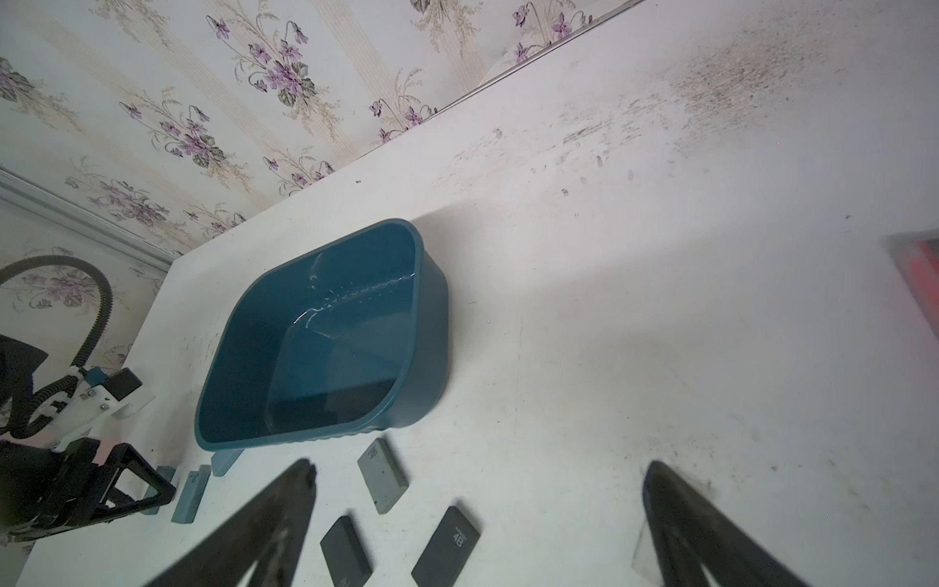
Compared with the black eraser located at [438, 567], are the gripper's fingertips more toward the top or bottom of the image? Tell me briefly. The gripper's fingertips are closer to the top edge than the black eraser located at [438, 567].
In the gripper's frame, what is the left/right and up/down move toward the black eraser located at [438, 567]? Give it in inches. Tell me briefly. You'd move 0.9 inches to the left and 5.9 inches down.
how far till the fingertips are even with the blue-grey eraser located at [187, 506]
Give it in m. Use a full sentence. Only counting the approach direction, the blue-grey eraser located at [187, 506] is forward of the fingertip plane by 0.147 meters.
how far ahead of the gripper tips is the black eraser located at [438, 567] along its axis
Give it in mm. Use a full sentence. Measured along the approach axis, the fingertips are short of the black eraser located at [438, 567] by 51 millimeters.
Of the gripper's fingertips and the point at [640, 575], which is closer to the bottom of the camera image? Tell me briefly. The point at [640, 575] is closer to the bottom edge than the gripper's fingertips.
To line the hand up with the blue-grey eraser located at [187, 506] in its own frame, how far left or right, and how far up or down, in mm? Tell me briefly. You'd move 298 millimeters to the left and 250 millimeters down.
